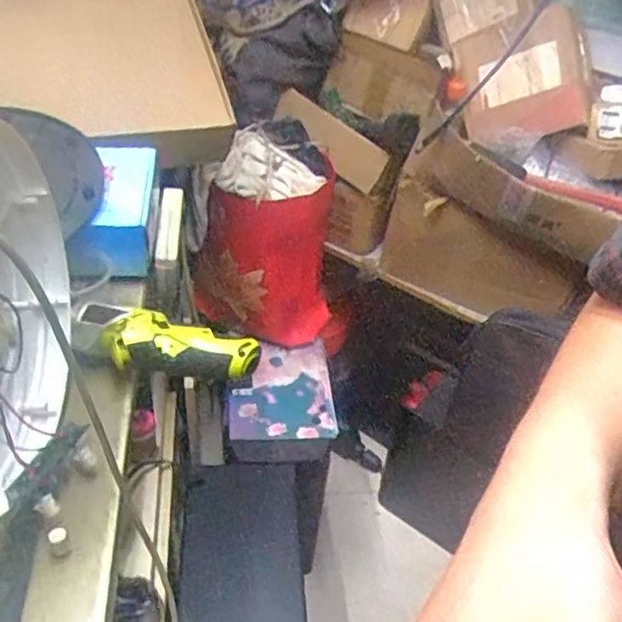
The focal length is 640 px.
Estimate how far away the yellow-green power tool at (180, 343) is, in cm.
60.4
